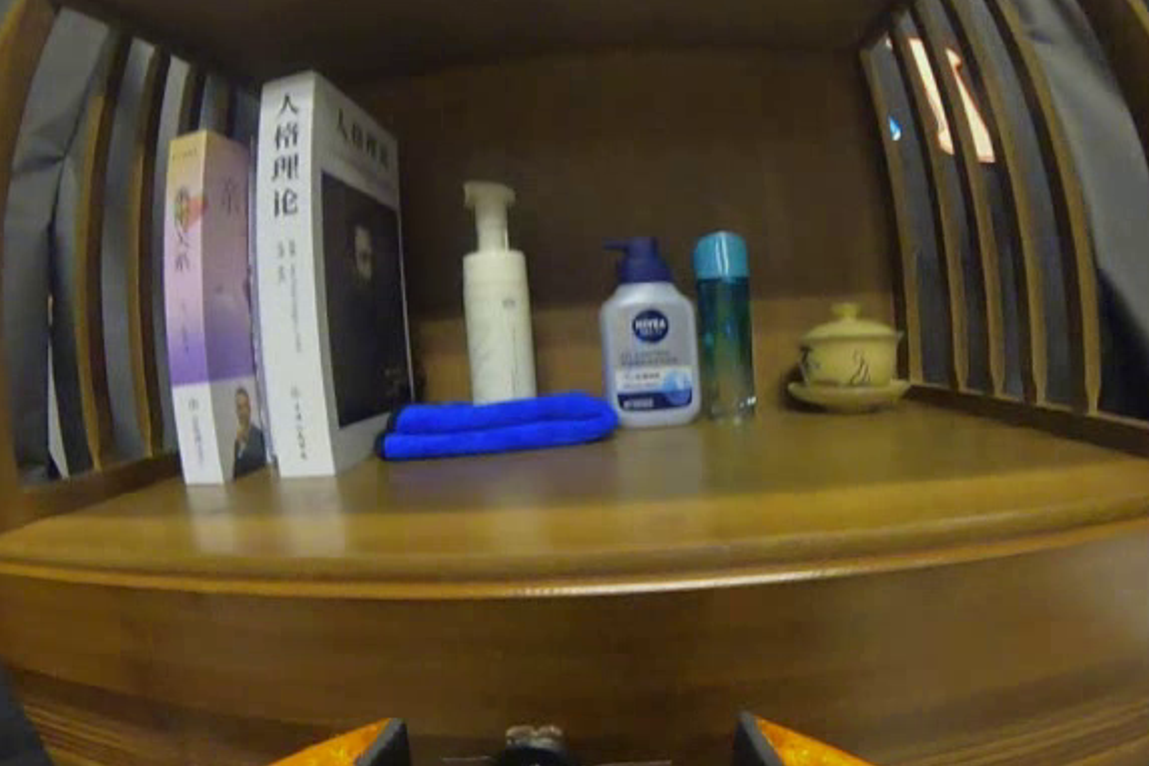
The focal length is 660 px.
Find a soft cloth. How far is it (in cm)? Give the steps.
Location: (564, 418)
Edges: (386, 434), (614, 416)
Size in the image = sqrt((614 - 386)**2 + (434 - 416)**2) = 229 px
Real size ~ 13.2 cm
Depth = focal length * real size / size in the image = 660 * 13.2 / 229 = 38.0 cm
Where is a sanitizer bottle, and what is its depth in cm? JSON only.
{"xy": [644, 317], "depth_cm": 40.5}
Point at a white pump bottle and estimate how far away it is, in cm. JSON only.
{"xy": [494, 267], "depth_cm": 41.5}
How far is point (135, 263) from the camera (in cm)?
32.5
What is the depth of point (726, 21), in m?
0.401
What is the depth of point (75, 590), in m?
0.198
